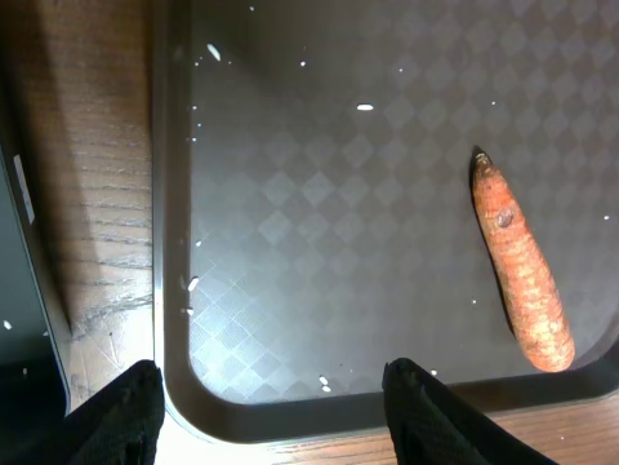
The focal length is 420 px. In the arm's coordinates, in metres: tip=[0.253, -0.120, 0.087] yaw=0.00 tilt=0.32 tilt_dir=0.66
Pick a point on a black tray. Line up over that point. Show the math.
Black tray: pixel (314, 215)
Where the gripper would land: (212, 254)
Offset right in the picture ~ 0.046 m
Offset up in the picture ~ 0.016 m
Picture right, in the arm's axes = (cos(yaw), sin(yaw)) = (cos(0.00), sin(0.00)) = (1.000, 0.000)
Picture up, in the arm's axes = (-sin(yaw), cos(yaw)) = (0.000, 1.000)
Move = offset right * picture right + offset up * picture up = 0.046 * (1.000, 0.000) + 0.016 * (0.000, 1.000) = (0.046, 0.016) m
New position = tip + move = (0.253, -0.120) + (0.046, 0.016) = (0.299, -0.104) m
Length of the move = sqrt(0.046**2 + 0.016**2) = 0.049 m
Lined up already (within 0.02 m)? 0.049 >= 0.02, so no
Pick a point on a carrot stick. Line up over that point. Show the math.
Carrot stick: pixel (522, 271)
Where the gripper would land: (212, 254)
Offset right in the picture ~ 0.150 m
Offset up in the picture ~ -0.013 m
Picture right, in the arm's axes = (cos(yaw), sin(yaw)) = (cos(0.00), sin(0.00)) = (1.000, 0.000)
Picture up, in the arm's axes = (-sin(yaw), cos(yaw)) = (0.000, 1.000)
Move = offset right * picture right + offset up * picture up = 0.150 * (1.000, 0.000) + (-0.013) * (0.000, 1.000) = (0.150, -0.013) m
New position = tip + move = (0.253, -0.120) + (0.150, -0.013) = (0.403, -0.133) m
Length of the move = sqrt(0.150**2 + (-0.013)**2) = 0.151 m
Lined up already (within 0.02 m)? 0.151 >= 0.02, so no
